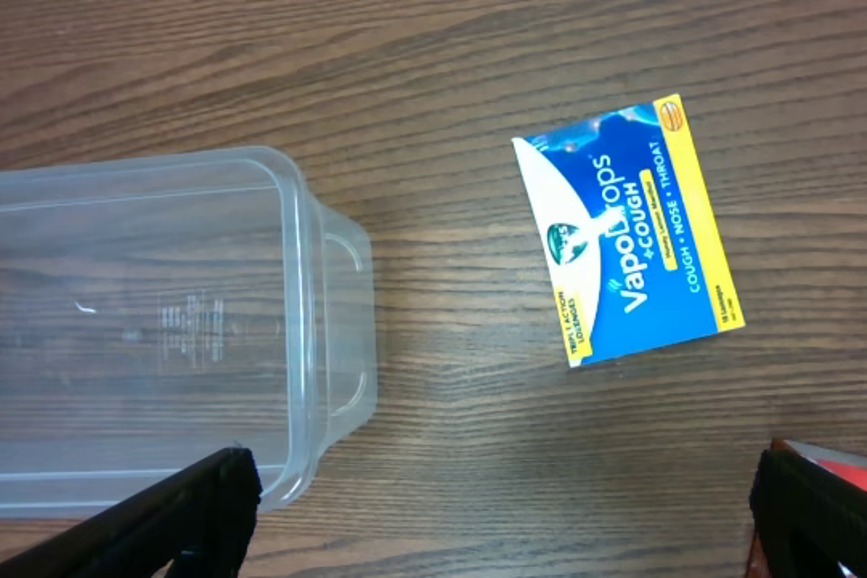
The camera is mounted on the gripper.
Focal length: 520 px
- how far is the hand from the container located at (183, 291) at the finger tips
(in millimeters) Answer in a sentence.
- Measured at the fingertips, my distance to the container located at (183, 291) is 277 mm.
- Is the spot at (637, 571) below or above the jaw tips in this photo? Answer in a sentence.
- The spot at (637, 571) appears below the jaw tips in the photo.
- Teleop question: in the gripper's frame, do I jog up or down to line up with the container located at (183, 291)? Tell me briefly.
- The gripper should go down.
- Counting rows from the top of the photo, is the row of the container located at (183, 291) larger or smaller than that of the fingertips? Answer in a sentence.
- The row number is smaller for the container located at (183, 291).
